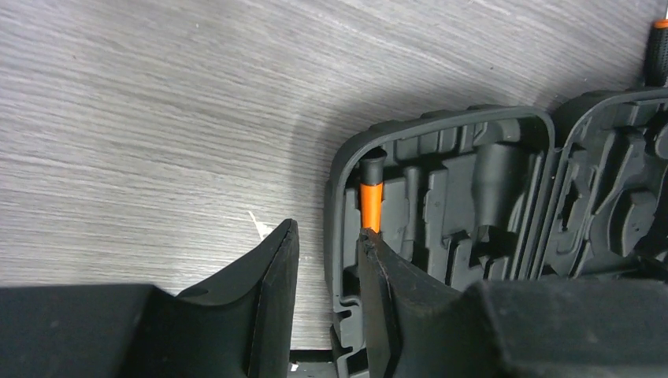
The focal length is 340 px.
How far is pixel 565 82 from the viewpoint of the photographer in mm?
230

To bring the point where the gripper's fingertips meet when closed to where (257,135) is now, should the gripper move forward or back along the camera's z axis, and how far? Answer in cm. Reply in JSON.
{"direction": "forward", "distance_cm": 3.4}

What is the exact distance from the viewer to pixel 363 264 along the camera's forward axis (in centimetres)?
10.8

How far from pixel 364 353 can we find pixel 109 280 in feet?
0.560

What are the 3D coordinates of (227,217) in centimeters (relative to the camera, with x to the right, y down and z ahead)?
(-6.2, 1.6, 19.8)

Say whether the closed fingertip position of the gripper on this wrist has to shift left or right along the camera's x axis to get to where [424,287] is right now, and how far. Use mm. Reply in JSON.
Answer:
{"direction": "right", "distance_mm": 24}

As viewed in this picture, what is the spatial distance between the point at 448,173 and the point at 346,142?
0.221 ft

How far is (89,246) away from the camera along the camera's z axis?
0.593 ft

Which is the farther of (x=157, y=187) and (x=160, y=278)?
(x=160, y=278)

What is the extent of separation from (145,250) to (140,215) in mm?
23

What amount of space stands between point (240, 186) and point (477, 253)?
0.172 meters

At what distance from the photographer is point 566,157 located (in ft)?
0.712

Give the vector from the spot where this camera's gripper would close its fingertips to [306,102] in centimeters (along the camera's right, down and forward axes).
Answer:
(-1.1, -6.5, 3.5)

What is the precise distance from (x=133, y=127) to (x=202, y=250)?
7.9 cm

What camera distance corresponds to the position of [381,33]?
7.10 inches

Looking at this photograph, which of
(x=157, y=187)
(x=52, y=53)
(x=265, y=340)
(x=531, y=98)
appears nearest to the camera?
(x=265, y=340)

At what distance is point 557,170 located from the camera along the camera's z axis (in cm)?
21.9

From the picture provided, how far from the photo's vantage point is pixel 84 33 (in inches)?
5.64

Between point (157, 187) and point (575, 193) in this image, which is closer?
point (157, 187)

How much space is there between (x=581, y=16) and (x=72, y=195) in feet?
1.021

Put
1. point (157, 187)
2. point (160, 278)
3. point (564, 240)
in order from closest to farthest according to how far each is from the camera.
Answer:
1. point (157, 187)
2. point (160, 278)
3. point (564, 240)

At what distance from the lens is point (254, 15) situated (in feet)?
0.523

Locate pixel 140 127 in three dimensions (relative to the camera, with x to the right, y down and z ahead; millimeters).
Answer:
(-94, -30, 164)

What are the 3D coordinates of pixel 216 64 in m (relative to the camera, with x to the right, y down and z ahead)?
(-0.057, -0.060, 0.163)

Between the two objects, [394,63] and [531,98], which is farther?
[531,98]

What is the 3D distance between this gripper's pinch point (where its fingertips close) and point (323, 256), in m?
0.067

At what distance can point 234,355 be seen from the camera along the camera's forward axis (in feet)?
0.191
